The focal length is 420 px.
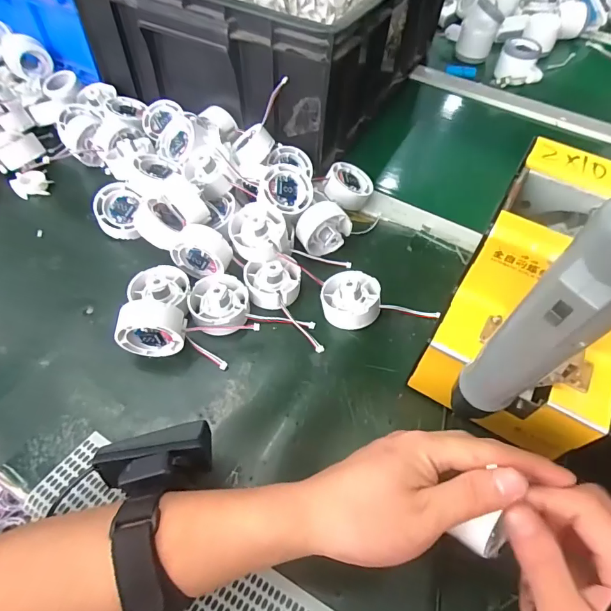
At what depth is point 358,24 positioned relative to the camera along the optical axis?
0.41 meters

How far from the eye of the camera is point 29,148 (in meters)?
0.47

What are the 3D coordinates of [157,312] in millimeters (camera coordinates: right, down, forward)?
(-118, 6, 332)

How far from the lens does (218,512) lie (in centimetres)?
23.2

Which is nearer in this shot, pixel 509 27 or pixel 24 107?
pixel 24 107

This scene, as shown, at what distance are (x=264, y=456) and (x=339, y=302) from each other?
0.15 m

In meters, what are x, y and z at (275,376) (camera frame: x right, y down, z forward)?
(-0.026, 0.061, 0.357)

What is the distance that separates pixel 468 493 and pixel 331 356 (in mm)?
170

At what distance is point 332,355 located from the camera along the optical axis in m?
0.37

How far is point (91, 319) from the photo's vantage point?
0.40m

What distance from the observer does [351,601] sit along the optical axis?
270mm

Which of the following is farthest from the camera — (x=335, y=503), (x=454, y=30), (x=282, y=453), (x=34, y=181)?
(x=454, y=30)

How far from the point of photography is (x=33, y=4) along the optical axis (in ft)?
1.72

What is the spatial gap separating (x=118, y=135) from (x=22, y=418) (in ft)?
1.05

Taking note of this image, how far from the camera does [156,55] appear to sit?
0.49 m

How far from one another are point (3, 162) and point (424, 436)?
530 mm

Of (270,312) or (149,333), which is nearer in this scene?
(149,333)

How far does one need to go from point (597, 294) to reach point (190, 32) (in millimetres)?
460

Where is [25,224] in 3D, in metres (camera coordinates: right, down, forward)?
(-0.309, -0.089, 0.460)

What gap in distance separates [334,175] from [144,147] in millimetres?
217

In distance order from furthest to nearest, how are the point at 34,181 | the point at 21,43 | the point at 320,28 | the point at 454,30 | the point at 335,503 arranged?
1. the point at 454,30
2. the point at 21,43
3. the point at 34,181
4. the point at 320,28
5. the point at 335,503

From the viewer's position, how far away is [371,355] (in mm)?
373
